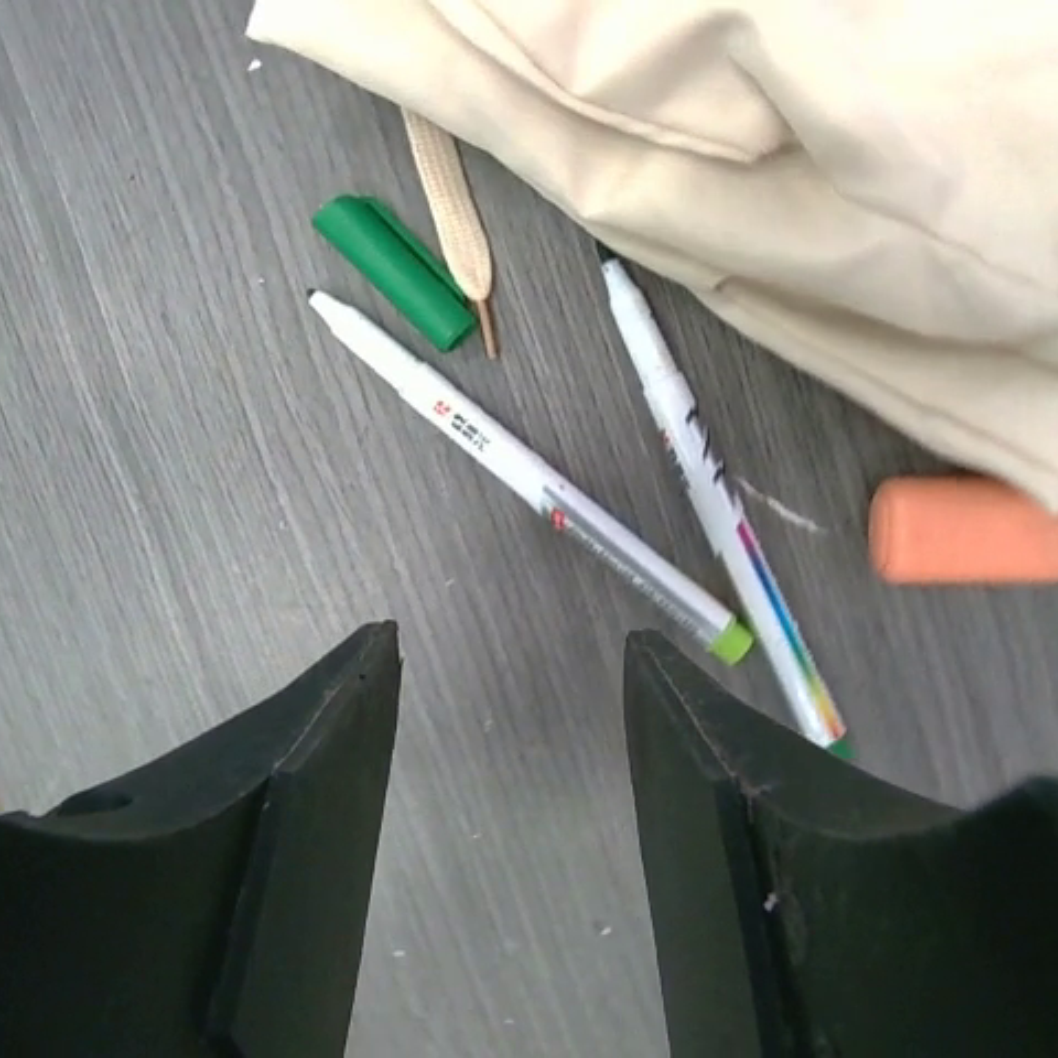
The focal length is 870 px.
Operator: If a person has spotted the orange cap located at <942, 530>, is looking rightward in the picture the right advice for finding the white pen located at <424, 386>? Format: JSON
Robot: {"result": "no"}
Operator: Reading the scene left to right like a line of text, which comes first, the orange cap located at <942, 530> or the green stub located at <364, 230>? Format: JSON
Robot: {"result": "the green stub"}
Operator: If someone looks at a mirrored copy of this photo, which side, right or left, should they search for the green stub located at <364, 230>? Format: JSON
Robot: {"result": "right"}
